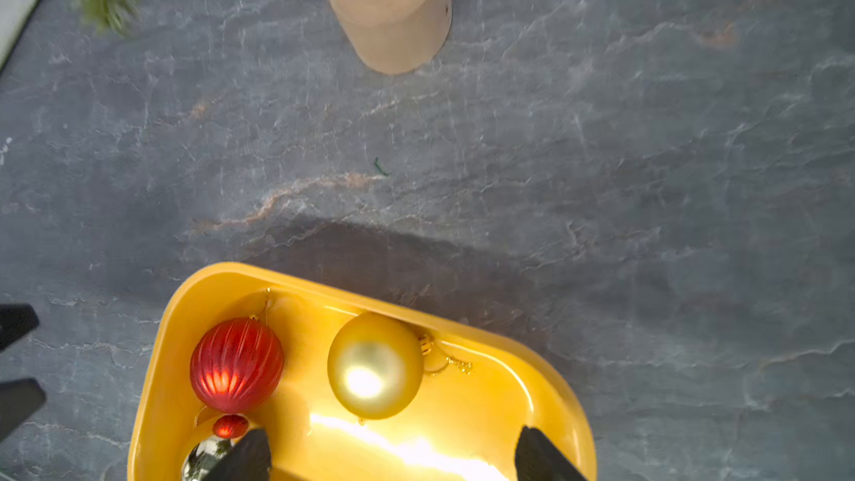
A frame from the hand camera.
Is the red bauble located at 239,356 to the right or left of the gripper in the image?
left

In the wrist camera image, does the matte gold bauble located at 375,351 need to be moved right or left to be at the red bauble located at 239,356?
left

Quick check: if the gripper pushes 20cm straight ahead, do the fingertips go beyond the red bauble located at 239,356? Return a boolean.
true

